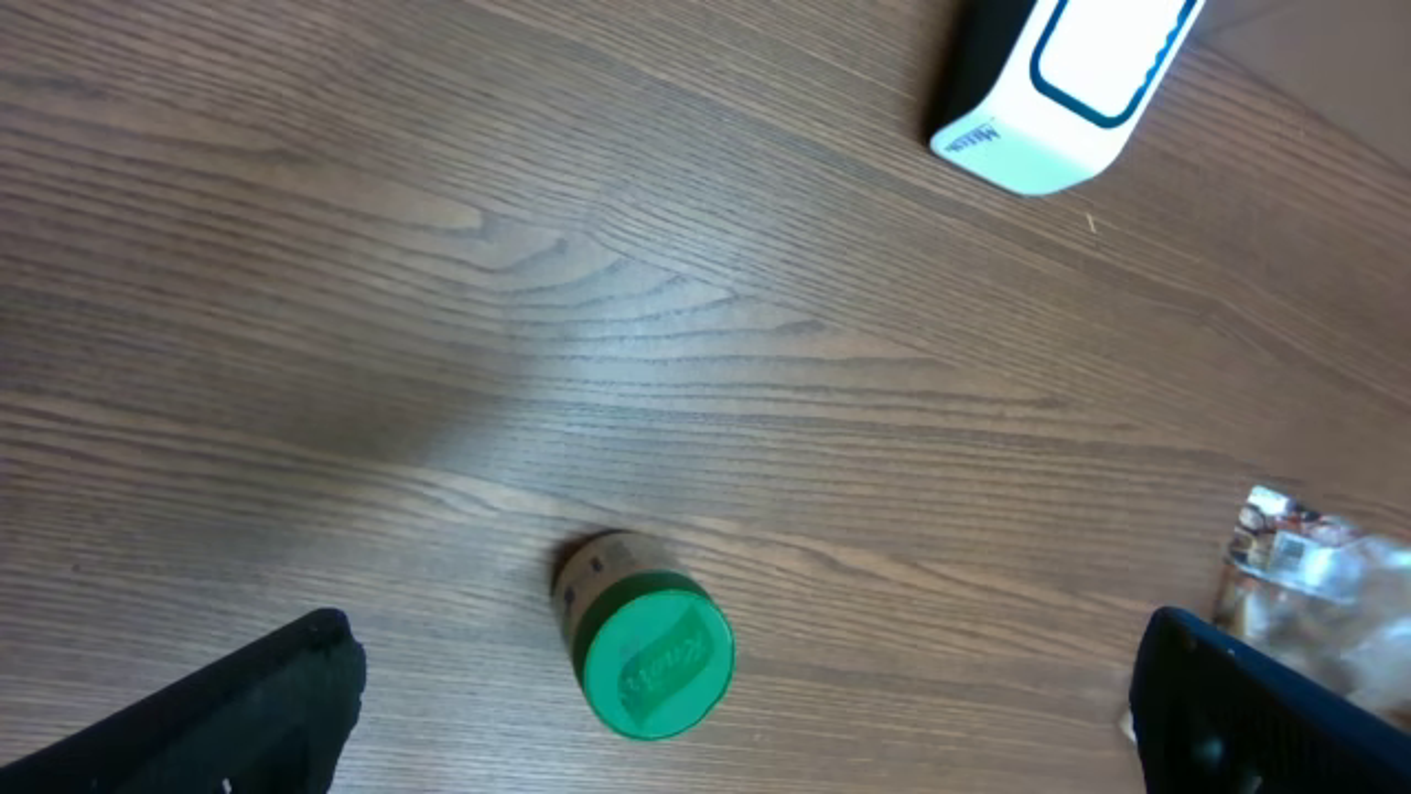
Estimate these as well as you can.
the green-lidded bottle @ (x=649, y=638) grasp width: 0.06 m.
